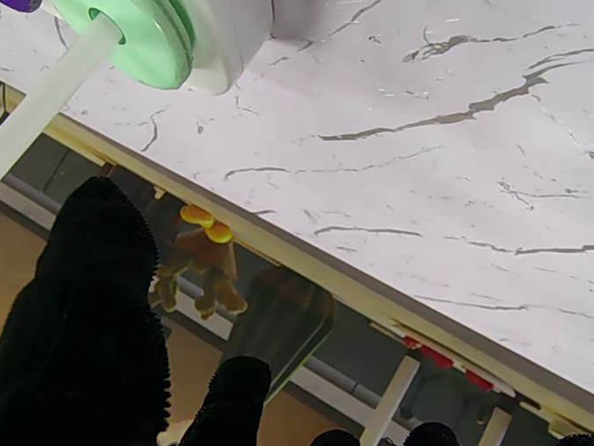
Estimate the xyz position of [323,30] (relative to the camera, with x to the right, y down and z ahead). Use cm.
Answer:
(1.0, -7.1, 18.7)

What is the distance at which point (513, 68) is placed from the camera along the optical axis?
0.497ft

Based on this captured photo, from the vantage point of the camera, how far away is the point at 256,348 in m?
0.656

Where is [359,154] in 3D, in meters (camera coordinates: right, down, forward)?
(0.032, -0.034, 0.246)

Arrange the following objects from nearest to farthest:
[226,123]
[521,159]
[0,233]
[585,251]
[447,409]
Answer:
[521,159], [585,251], [226,123], [447,409], [0,233]

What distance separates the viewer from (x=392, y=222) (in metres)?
0.289

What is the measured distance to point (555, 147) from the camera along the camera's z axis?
6.60 inches

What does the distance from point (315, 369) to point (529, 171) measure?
0.504 m

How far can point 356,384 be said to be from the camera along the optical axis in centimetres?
61.9

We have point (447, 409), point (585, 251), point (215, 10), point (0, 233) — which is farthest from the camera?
point (0, 233)

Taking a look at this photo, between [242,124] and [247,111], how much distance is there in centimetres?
1.7

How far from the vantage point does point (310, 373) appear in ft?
2.075

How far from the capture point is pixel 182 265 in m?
0.703

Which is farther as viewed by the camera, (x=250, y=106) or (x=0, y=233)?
(x=0, y=233)

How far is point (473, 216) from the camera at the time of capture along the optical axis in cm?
23.4

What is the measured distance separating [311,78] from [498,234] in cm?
11.5

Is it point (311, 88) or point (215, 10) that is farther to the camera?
point (311, 88)

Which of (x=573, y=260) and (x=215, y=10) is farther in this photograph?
(x=573, y=260)

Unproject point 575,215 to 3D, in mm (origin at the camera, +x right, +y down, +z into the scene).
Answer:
(110, -3, 190)

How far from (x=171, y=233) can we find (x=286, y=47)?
1.826 feet

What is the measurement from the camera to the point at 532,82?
0.497 ft

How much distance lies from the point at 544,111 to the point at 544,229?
70 mm

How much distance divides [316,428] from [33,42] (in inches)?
20.80
